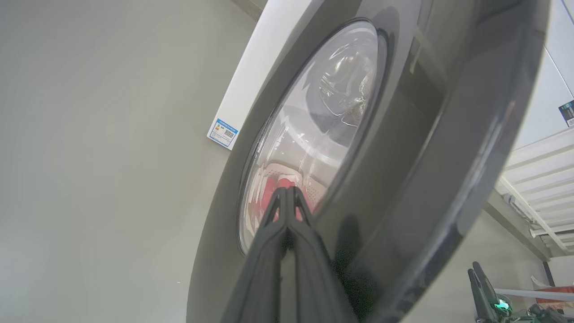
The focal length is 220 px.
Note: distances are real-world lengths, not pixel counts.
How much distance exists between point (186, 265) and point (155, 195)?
0.214 meters

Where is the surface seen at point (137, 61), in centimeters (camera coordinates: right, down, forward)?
(-53.2, -34.4, 76.5)

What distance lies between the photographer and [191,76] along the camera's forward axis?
85.1 cm

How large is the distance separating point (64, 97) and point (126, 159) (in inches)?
10.20

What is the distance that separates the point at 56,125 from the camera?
22.31 inches

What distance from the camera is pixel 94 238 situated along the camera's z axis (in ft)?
1.672

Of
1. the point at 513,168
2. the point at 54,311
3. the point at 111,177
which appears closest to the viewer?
the point at 54,311

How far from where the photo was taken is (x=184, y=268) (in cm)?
57.8

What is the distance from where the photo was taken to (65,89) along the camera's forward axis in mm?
615

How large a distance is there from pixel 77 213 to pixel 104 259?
0.133 m

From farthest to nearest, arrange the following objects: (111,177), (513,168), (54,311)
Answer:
(513,168) > (111,177) > (54,311)

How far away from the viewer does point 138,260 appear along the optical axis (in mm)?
535

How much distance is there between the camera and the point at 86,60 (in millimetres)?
683

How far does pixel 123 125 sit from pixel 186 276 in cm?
48.5

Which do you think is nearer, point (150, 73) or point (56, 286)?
point (56, 286)

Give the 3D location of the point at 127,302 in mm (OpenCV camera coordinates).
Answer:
(-368, 341, 490)

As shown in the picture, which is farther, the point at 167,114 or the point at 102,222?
the point at 167,114

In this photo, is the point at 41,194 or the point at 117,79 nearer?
the point at 41,194

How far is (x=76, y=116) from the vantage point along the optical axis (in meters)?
0.601

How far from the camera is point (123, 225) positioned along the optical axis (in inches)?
21.68

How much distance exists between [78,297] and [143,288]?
128 millimetres

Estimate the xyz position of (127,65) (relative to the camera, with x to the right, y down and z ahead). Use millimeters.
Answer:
(-551, -319, 740)

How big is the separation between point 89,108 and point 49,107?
93 millimetres
